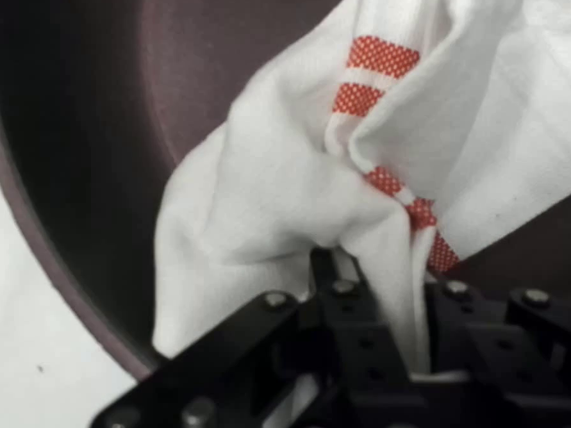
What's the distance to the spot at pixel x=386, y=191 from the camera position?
151 mm
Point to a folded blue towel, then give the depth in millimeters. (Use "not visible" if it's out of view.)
not visible
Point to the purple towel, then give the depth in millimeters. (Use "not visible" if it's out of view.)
not visible
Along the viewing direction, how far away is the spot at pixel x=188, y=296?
143 mm
